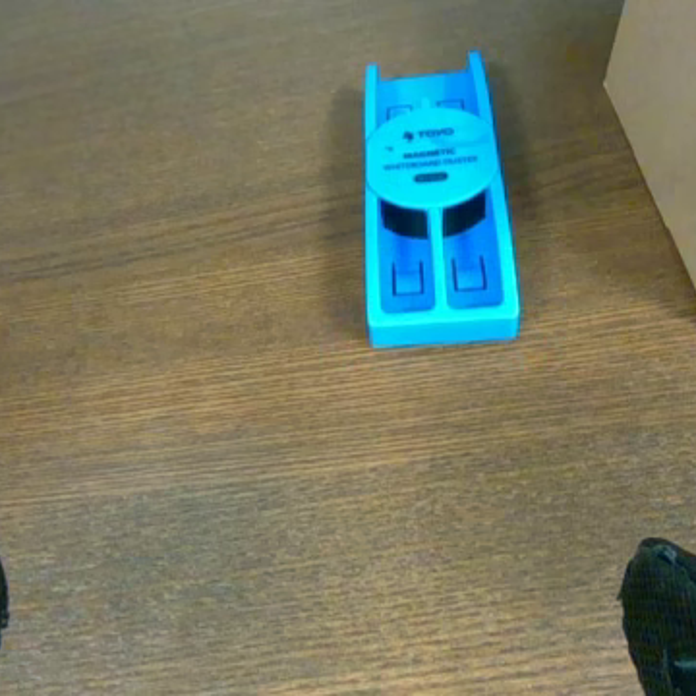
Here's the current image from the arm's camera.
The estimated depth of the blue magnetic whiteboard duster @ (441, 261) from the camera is 22.2 centimeters.
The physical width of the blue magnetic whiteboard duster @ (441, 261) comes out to 5.1 centimeters.
